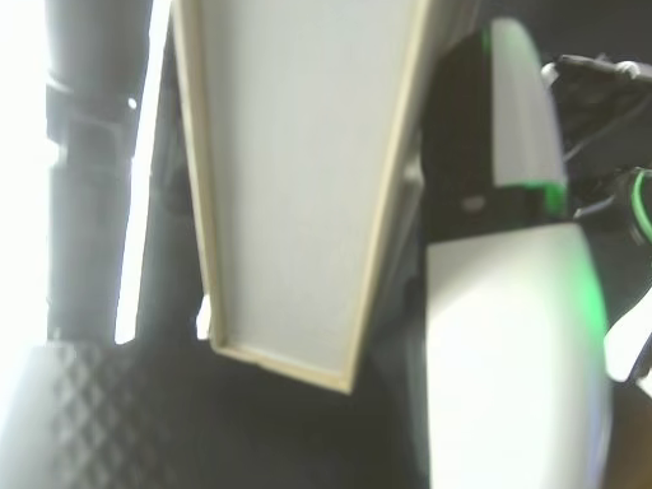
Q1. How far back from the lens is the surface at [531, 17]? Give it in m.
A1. Its depth is about 0.603 m.

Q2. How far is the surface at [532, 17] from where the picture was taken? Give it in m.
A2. Somewhere near 0.603 m.

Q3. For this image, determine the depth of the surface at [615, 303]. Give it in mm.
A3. Somewhere near 531 mm.

